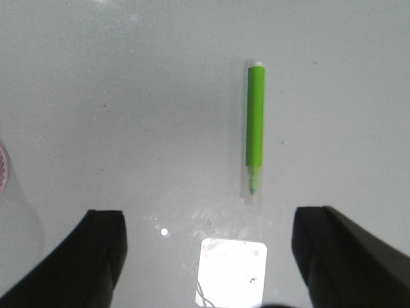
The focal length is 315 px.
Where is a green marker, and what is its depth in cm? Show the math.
Pixel: (254, 116)
Endpoints: (253, 195), (256, 63)
Apparent size = sqrt((256 - 253)**2 + (195 - 63)**2) = 132 px
True size ~ 12.3 cm
Depth = focal length * true size / apparent size = 315 * 12.3 / 132 = 29.4 cm
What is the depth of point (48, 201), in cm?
28.6
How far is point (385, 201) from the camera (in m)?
0.308
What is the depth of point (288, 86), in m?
0.306
